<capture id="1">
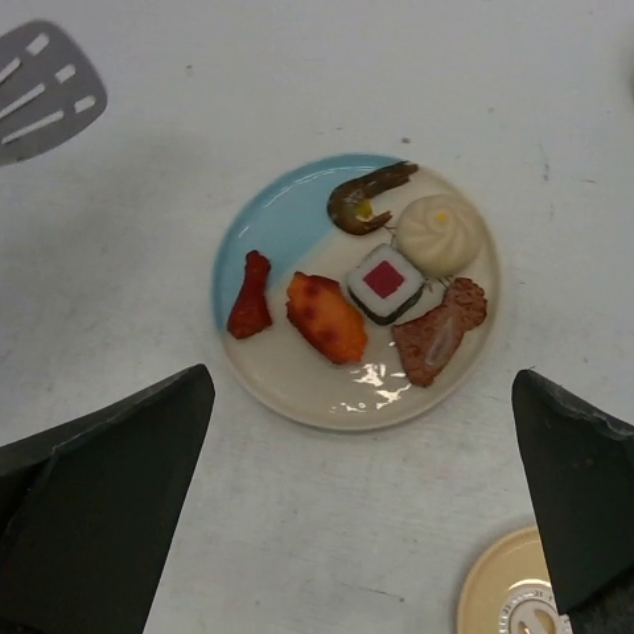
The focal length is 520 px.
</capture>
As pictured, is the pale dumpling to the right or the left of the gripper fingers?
right
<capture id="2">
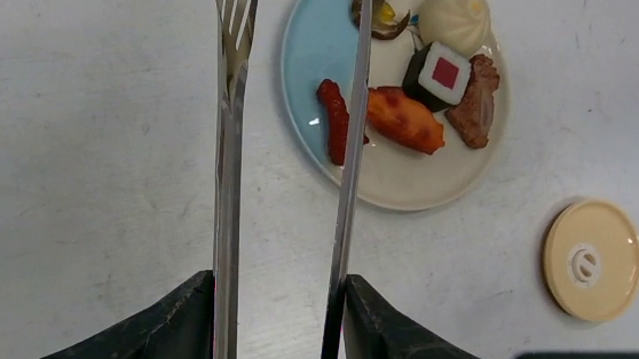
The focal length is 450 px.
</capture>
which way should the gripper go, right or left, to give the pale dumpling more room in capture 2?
left
